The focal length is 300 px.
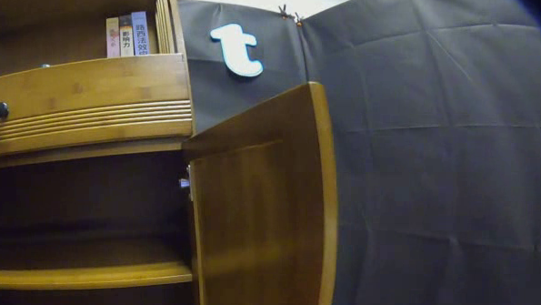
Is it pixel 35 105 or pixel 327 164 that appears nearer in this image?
pixel 327 164

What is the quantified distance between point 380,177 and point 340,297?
1.755 feet

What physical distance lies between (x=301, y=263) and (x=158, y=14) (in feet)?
2.557

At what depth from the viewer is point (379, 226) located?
0.969 m

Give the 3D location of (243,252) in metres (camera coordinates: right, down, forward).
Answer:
(-0.021, 0.103, 0.251)

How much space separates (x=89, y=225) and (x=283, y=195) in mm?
691

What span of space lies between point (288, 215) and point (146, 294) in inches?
29.04

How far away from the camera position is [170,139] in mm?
407

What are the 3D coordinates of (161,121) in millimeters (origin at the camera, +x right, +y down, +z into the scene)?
(-153, -54, 397)

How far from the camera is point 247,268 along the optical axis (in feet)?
0.791

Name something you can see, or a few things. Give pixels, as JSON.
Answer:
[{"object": "shoe cabinet", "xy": [44, 167]}]

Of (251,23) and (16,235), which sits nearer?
(16,235)

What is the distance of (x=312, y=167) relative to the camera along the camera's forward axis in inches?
6.44

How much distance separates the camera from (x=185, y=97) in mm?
420

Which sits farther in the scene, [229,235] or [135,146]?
[135,146]

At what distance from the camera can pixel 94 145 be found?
35.7 centimetres

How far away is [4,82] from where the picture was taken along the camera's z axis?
299mm

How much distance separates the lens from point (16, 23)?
0.562m
